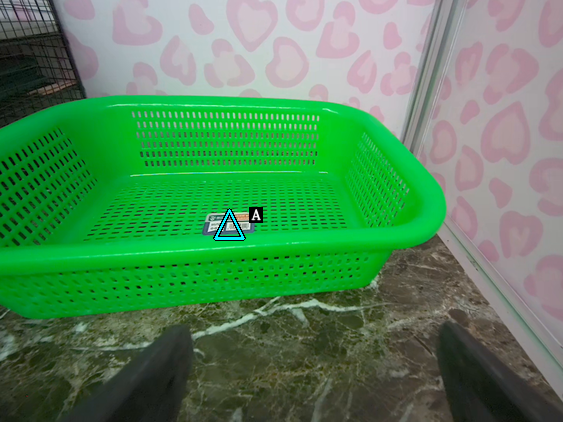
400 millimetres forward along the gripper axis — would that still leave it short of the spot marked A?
Nope.

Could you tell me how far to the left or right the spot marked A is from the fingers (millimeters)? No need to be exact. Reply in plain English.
With respect to the gripper tips, the lateral displacement of the spot marked A is 96 millimetres left.

